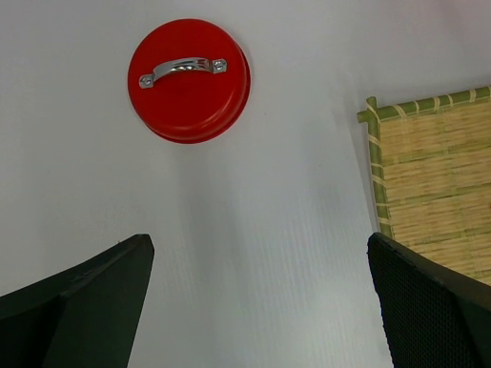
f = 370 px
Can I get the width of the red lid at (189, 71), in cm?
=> 10.5 cm.
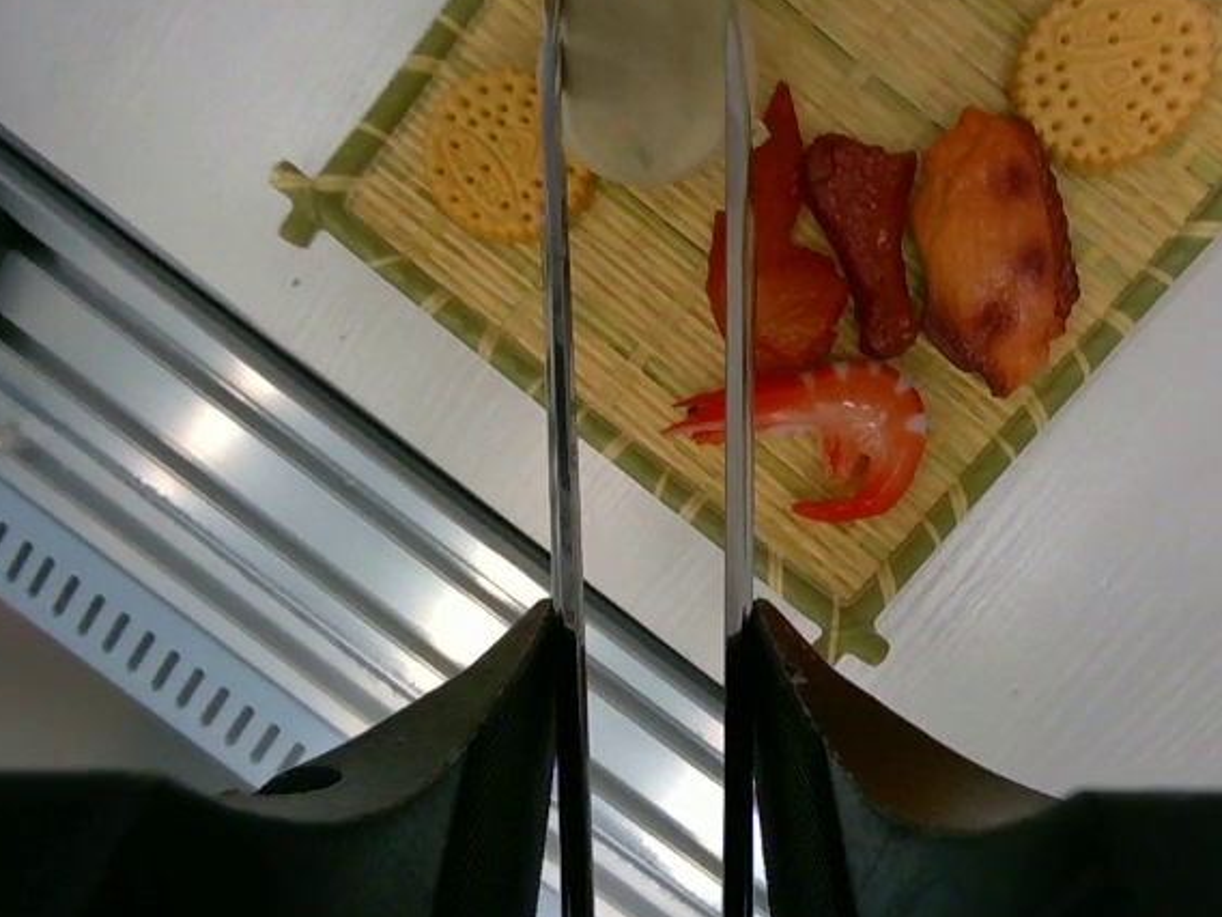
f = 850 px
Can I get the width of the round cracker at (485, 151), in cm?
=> 3.3 cm.
